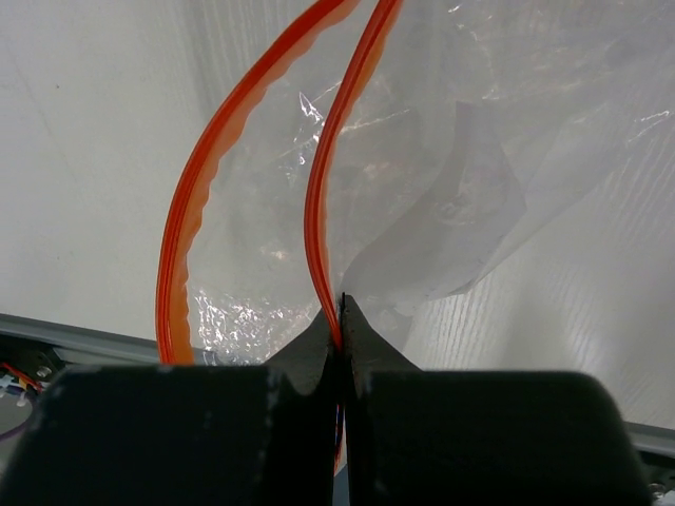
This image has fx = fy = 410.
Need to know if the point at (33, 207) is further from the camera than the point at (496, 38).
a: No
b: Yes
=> b: Yes
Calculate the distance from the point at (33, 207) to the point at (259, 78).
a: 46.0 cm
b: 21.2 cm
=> b: 21.2 cm
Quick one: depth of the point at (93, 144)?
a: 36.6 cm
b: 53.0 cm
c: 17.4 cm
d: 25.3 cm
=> d: 25.3 cm
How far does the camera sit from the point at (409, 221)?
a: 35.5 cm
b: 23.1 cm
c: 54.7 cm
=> b: 23.1 cm
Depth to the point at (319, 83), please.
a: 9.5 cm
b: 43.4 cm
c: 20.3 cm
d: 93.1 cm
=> c: 20.3 cm
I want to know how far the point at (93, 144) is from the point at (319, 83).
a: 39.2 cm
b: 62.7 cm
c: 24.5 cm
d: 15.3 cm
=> d: 15.3 cm
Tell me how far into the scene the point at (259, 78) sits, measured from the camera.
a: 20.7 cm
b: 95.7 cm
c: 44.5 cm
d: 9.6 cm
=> a: 20.7 cm
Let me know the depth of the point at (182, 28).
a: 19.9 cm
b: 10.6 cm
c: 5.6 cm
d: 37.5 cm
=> a: 19.9 cm
